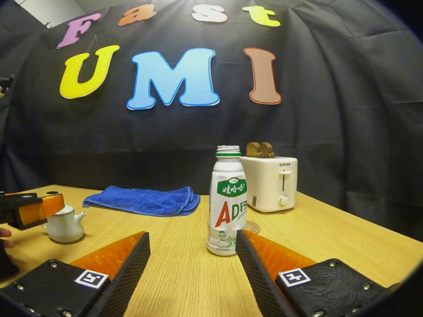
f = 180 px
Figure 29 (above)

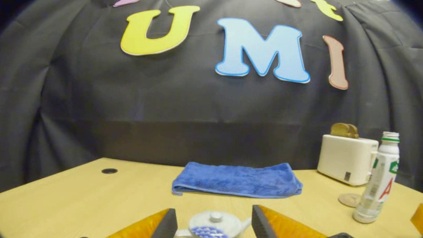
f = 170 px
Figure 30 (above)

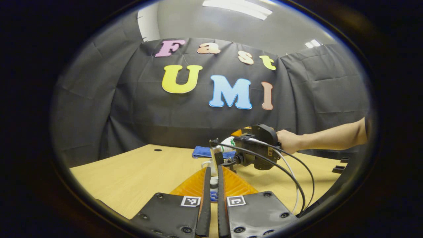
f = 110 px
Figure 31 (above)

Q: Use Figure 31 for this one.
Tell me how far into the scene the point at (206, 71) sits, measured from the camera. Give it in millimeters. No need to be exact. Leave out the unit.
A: 877
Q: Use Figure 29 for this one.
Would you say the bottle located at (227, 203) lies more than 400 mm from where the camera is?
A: no
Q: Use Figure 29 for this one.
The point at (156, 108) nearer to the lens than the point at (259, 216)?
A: no
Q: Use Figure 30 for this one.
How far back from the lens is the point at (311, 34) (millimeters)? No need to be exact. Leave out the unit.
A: 607
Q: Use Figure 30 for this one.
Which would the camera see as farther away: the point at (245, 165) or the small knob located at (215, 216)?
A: point at (245, 165)
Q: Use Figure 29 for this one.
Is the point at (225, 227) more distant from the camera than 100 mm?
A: yes
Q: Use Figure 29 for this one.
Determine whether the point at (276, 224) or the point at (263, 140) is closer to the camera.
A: point at (276, 224)
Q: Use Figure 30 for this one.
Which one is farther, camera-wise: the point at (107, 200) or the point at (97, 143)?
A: point at (97, 143)
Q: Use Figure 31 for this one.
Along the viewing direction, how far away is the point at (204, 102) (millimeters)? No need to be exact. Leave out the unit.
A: 836
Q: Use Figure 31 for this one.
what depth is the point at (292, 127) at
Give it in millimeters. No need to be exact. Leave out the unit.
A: 840
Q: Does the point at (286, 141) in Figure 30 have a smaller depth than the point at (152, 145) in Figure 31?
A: yes
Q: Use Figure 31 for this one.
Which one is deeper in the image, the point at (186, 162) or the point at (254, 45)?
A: point at (254, 45)
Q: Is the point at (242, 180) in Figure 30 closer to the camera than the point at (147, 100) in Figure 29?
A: yes
